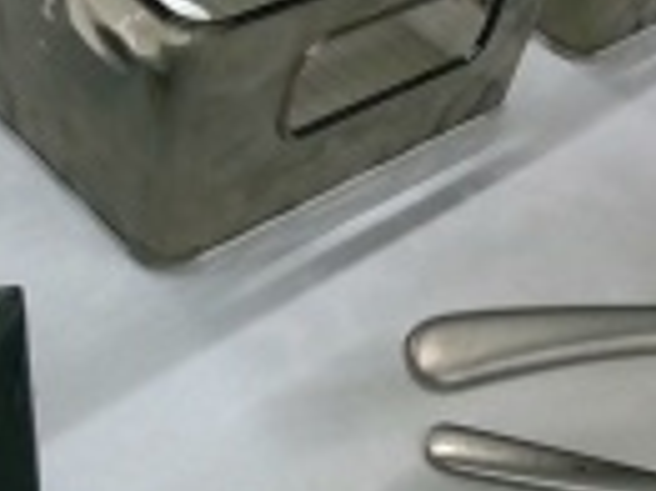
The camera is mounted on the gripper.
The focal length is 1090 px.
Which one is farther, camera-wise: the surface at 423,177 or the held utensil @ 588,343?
surface at 423,177
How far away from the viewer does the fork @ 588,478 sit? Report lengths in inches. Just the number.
10.2
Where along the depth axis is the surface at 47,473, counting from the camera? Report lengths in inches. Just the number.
9.2
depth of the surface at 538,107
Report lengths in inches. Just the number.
14.6
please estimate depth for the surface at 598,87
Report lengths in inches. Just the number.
15.2
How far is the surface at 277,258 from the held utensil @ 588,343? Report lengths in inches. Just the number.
3.6
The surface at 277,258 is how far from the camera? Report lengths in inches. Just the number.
11.6
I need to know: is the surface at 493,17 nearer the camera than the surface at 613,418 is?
Nope.
